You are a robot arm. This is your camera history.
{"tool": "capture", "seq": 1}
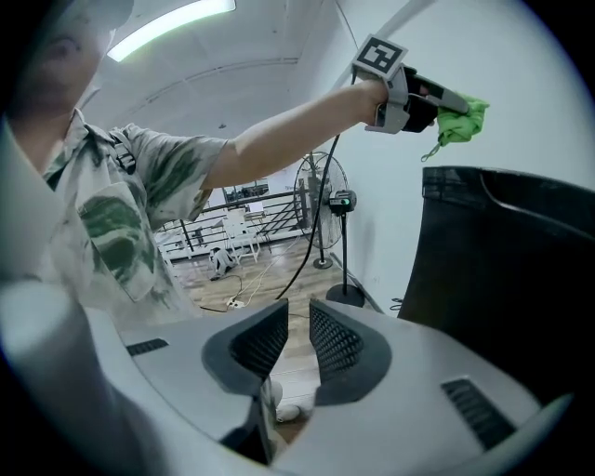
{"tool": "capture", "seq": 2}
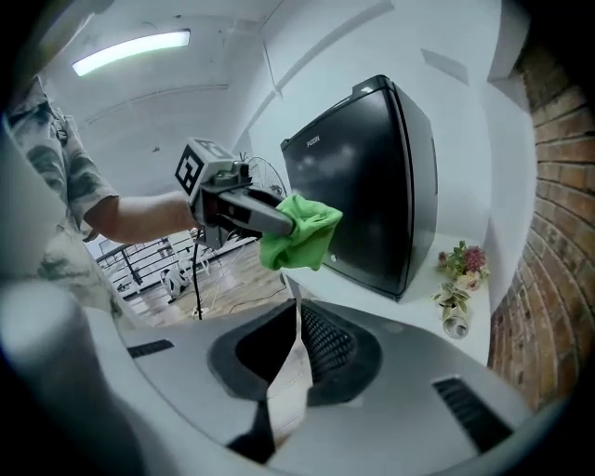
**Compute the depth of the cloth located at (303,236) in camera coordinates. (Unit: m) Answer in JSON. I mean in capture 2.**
{"estimate_m": 0.17}

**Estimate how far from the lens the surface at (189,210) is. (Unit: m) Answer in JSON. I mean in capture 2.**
{"estimate_m": 0.18}

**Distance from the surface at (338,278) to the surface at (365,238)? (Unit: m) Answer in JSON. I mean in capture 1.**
{"estimate_m": 0.75}

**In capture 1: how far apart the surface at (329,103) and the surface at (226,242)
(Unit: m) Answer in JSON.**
{"estimate_m": 3.16}

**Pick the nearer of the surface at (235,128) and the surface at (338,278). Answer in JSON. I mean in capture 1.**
{"estimate": "surface at (338,278)"}

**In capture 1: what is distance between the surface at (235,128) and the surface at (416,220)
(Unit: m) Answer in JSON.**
{"estimate_m": 4.09}

